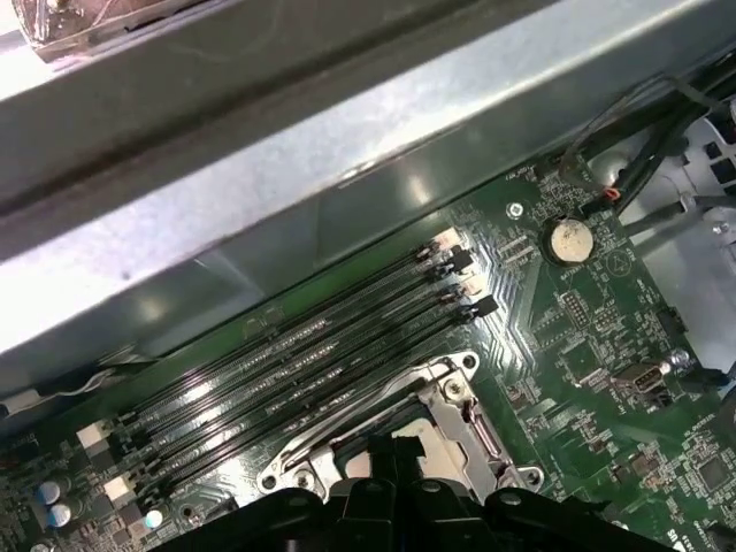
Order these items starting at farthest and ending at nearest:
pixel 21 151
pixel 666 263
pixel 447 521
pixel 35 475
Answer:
pixel 666 263
pixel 35 475
pixel 447 521
pixel 21 151

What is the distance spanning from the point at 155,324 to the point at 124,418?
0.05m

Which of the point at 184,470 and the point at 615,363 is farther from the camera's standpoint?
the point at 615,363

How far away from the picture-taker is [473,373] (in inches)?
7.66

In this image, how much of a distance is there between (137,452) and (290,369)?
0.208 feet

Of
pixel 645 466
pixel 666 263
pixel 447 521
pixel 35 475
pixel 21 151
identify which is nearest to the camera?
pixel 21 151

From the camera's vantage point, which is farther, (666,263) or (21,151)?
(666,263)

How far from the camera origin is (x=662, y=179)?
236 mm

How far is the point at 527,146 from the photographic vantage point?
0.598ft

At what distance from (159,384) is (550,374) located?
16.4 centimetres

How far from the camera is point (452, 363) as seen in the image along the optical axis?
0.630 feet

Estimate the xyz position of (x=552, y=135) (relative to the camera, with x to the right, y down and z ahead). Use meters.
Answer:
(0.077, -0.061, 0.189)

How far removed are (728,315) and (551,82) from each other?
0.813ft

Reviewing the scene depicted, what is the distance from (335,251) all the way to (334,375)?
52 millimetres

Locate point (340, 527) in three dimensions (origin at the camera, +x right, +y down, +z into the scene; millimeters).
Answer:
(-5, 49, 91)

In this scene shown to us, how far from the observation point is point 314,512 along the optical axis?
0.336ft

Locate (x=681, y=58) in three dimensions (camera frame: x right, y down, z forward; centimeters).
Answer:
(11.7, -8.3, 16.7)

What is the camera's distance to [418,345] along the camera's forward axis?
19.2 cm

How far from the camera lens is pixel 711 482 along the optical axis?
8.04 inches

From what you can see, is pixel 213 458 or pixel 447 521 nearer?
pixel 447 521

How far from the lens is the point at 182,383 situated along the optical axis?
180 mm

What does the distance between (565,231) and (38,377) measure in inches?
7.96

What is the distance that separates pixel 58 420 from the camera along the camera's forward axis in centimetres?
17.4
